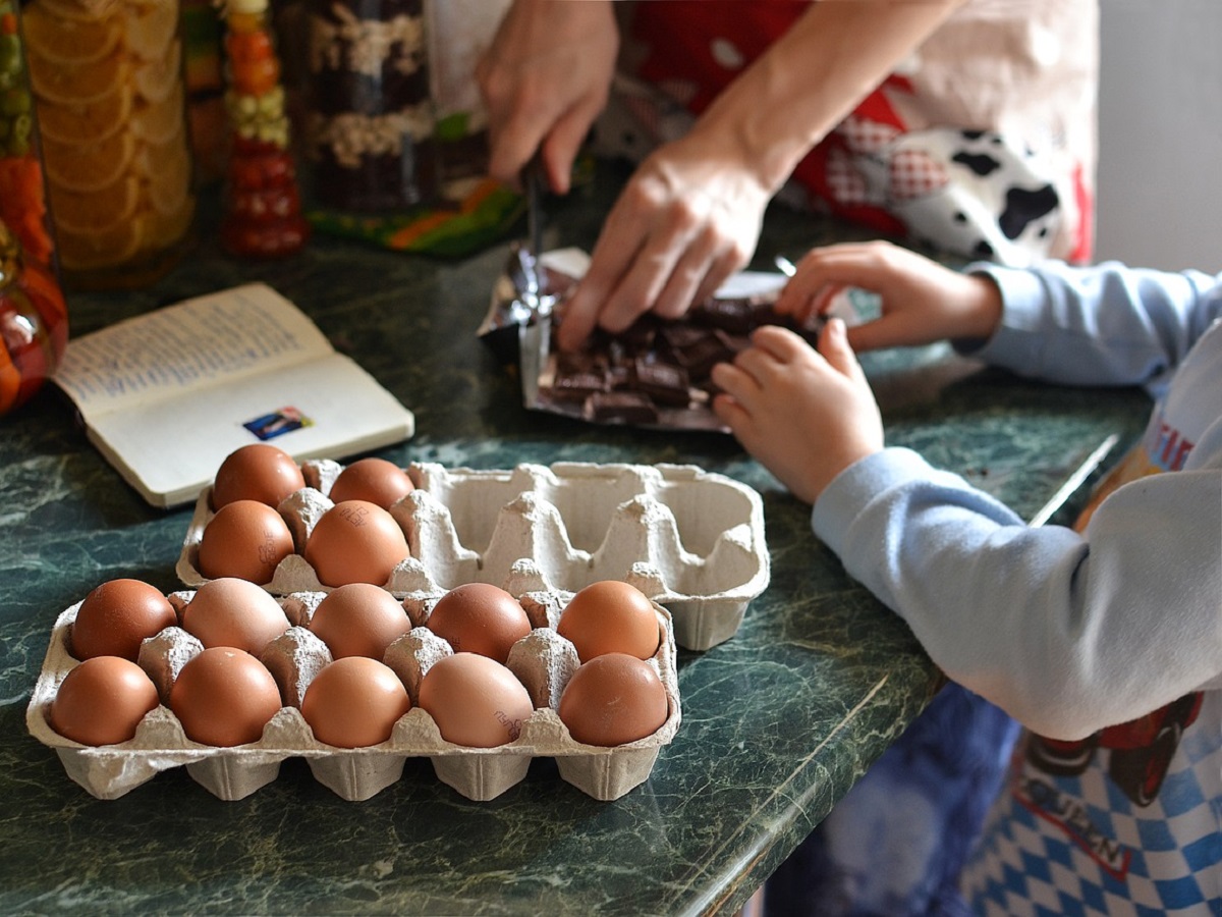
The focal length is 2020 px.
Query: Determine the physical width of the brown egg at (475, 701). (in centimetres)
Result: 4.1 centimetres
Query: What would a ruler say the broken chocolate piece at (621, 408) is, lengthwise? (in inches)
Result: 1.4 inches
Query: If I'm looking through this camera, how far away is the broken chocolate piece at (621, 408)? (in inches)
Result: 39.2 inches
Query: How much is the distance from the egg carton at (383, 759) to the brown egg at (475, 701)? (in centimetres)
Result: 4.4 centimetres
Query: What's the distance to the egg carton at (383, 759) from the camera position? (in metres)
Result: 0.771 metres
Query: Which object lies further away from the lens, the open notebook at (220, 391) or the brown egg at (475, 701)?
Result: the open notebook
